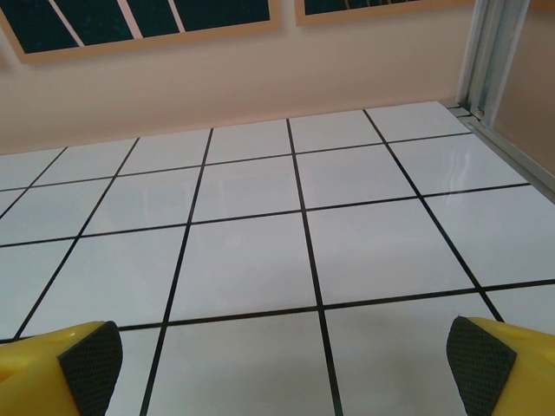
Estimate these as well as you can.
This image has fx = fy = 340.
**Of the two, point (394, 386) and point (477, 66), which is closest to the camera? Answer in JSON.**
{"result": "point (394, 386)"}

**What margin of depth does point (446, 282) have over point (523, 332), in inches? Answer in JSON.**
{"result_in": 5.6}

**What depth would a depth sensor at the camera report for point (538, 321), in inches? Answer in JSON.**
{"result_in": 7.6}

